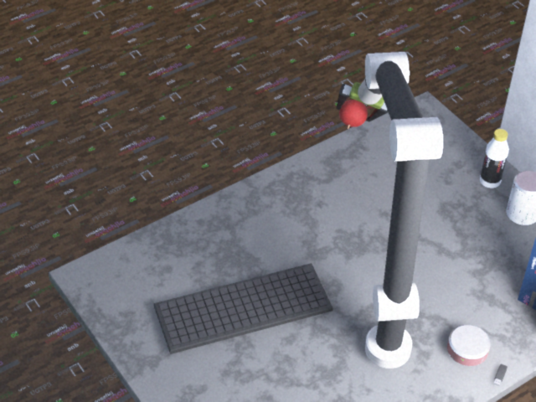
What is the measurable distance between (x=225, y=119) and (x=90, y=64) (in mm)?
592

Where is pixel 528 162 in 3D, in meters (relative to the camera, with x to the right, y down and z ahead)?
(0.738, -0.110, 3.242)

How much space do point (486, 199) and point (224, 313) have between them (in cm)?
69.7

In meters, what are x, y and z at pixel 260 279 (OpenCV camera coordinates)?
(-0.017, 0.169, 2.475)

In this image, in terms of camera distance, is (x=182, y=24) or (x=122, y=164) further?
(x=182, y=24)

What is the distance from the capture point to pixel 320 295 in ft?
8.034

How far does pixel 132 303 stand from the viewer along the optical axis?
244.6cm

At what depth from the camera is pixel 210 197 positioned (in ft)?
8.723

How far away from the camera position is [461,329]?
7.782ft

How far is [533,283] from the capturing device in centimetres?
240.6

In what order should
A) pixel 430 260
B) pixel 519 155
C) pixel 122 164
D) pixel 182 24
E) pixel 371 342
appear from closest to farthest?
pixel 371 342
pixel 430 260
pixel 519 155
pixel 122 164
pixel 182 24

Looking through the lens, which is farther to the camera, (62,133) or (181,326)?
(62,133)

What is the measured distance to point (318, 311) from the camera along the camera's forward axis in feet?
7.955

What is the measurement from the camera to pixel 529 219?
2.600 metres

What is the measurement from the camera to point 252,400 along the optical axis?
228.7cm

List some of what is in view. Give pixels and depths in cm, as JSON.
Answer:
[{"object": "can", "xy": [523, 198], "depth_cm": 255.4}]

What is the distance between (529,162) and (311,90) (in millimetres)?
1214

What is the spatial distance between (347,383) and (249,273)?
1.137 ft
